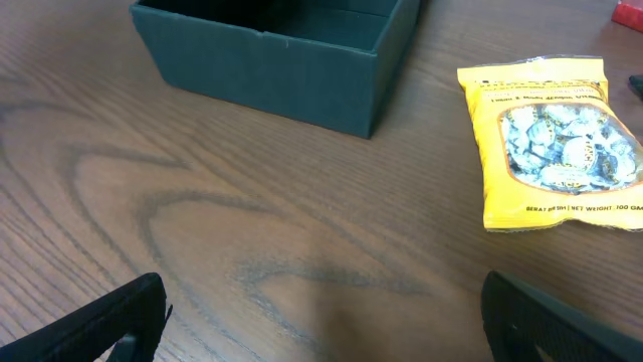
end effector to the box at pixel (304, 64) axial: 6 inches
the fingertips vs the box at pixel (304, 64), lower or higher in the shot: Lower
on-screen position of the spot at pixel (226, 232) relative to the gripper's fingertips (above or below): Above
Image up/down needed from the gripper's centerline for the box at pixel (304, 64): Up
